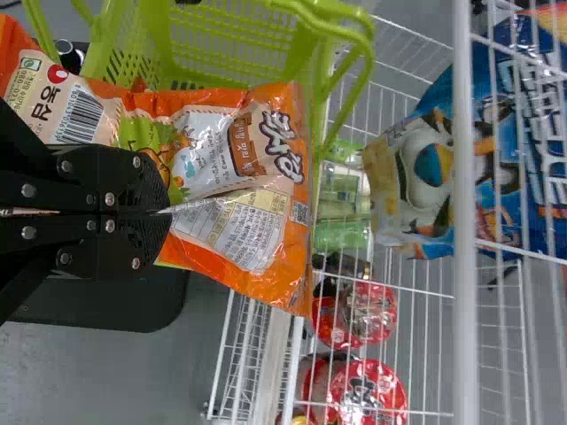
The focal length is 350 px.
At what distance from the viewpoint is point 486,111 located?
1.282 ft

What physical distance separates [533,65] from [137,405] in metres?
1.082

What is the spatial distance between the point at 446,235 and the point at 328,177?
0.367m

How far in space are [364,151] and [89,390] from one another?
0.908m

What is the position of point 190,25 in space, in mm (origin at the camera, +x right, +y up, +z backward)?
(-129, 246, -459)

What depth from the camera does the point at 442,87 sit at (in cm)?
44.9

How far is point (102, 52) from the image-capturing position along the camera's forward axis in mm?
326

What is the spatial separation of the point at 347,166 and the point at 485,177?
1.327ft

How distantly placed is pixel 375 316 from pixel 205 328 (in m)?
0.603

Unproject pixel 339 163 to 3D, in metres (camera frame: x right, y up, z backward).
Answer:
(0.115, 0.104, -0.771)

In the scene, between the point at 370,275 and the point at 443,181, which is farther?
the point at 370,275

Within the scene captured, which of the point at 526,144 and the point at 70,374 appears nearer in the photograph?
the point at 526,144

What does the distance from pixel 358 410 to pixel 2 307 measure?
510 mm

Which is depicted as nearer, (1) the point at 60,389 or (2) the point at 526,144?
(2) the point at 526,144

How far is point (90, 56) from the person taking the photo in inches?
12.65

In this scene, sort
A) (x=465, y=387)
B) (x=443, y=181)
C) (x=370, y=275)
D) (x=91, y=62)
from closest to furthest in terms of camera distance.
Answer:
1. (x=465, y=387)
2. (x=91, y=62)
3. (x=443, y=181)
4. (x=370, y=275)

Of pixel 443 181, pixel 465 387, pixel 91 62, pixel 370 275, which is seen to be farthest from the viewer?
pixel 370 275

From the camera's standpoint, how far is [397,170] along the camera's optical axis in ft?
1.538

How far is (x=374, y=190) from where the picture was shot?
20.16 inches

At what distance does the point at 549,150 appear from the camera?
34.2 centimetres

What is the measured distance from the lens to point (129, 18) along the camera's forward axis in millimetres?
385

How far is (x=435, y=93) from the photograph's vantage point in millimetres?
461

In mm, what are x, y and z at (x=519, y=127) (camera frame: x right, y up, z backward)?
(241, 87, -359)
